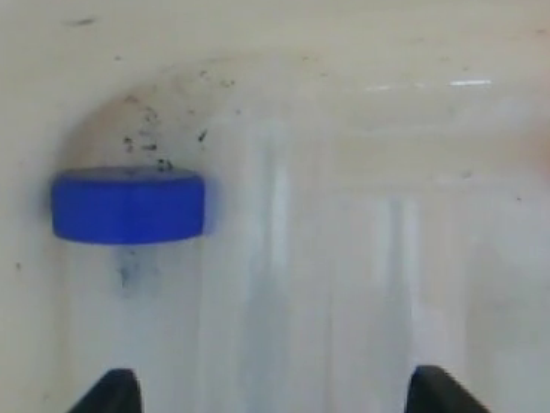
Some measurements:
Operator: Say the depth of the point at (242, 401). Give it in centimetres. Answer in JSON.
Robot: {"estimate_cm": 17.1}
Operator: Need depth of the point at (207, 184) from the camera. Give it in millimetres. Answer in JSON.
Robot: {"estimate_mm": 164}
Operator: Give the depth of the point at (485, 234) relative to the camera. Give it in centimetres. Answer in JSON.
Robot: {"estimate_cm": 15.4}
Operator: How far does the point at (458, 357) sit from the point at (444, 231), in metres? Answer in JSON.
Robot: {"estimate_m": 0.027}
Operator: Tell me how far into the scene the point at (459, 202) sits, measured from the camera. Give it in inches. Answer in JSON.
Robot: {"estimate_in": 6.1}
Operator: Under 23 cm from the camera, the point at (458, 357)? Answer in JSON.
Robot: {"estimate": true}
